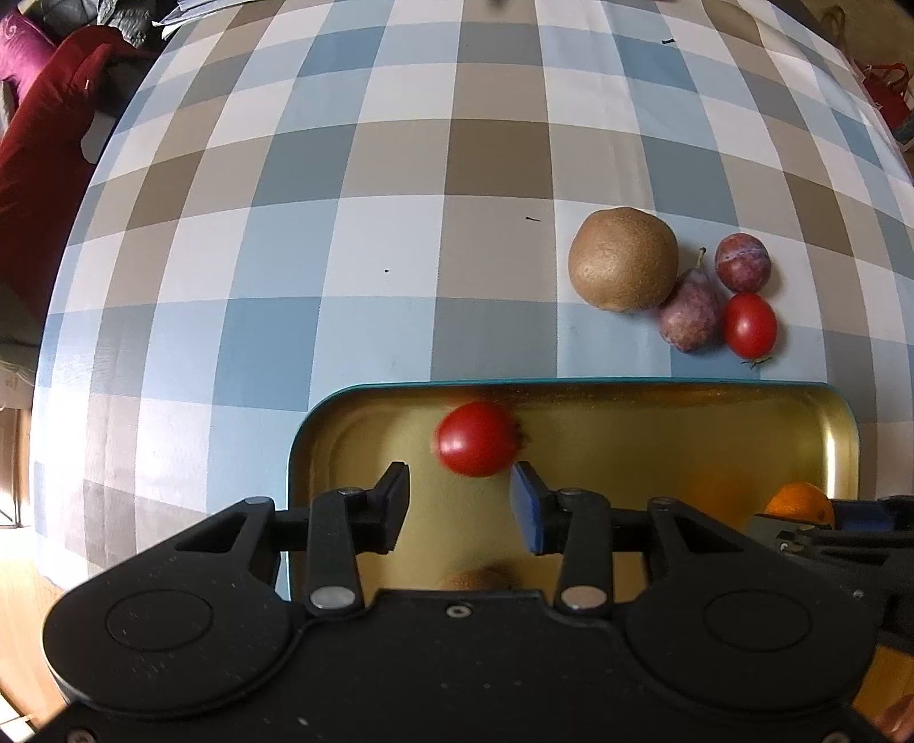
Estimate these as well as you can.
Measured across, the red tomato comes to 3.9 centimetres.
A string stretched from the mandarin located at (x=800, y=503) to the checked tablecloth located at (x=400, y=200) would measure 26.7 centimetres.
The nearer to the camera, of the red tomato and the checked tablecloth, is the red tomato.
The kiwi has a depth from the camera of 17.8 centimetres.
